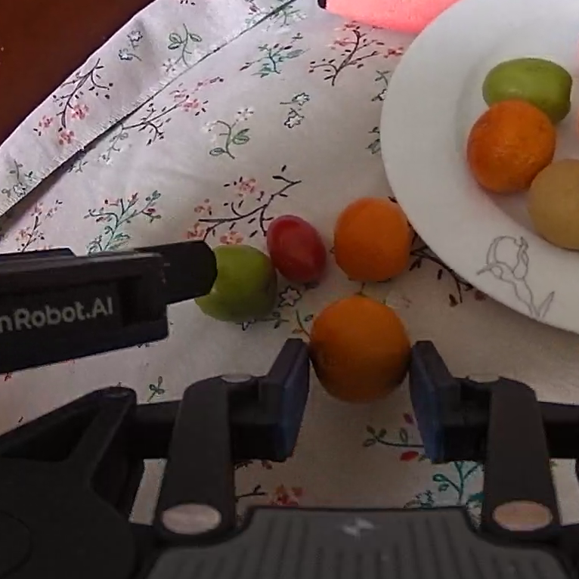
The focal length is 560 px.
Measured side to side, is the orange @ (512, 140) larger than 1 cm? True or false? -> true
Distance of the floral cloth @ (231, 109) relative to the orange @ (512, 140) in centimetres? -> Just about 16.8 cm.
